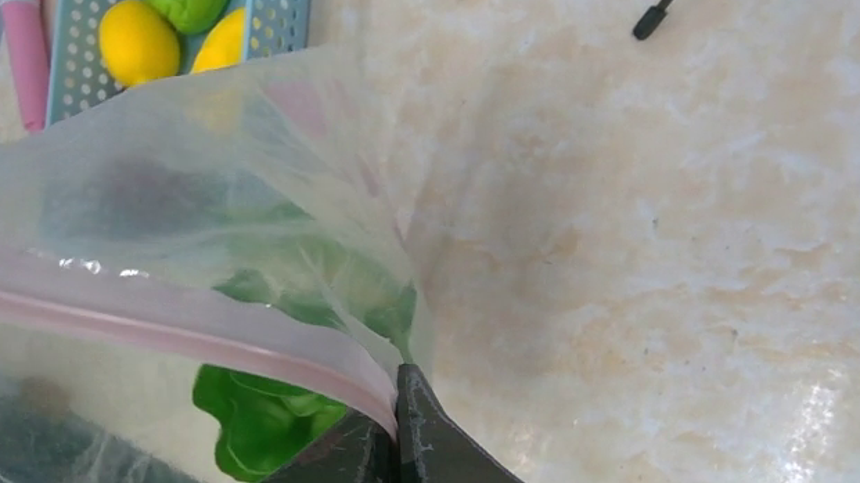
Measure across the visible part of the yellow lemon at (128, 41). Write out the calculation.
Actual size ≈ 6.3 cm
Edge pixels: (100, 49), (173, 31)
Size in pixels = √((173 - 100)² + (49 - 31)²) = 75 px
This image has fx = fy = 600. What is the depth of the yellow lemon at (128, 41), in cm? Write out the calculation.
Depth = focal length × actual size / size in pixels = 600 × 6.3 / 75 = 50.4 cm
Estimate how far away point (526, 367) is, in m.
0.41
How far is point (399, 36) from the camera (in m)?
0.47
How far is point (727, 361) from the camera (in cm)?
36.6
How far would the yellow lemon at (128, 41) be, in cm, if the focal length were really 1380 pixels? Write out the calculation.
Depth = focal length × actual size / size in pixels = 1380 × 6.3 / 75 = 115.9 cm
